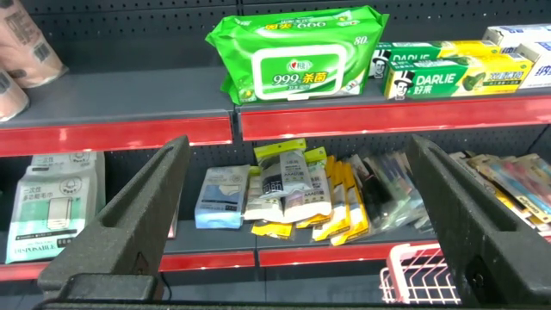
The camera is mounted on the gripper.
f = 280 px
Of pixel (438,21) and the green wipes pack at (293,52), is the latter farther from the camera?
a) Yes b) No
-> b) No
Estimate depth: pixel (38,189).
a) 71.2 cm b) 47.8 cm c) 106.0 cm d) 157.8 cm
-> a) 71.2 cm
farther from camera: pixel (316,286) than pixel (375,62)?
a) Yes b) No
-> a) Yes
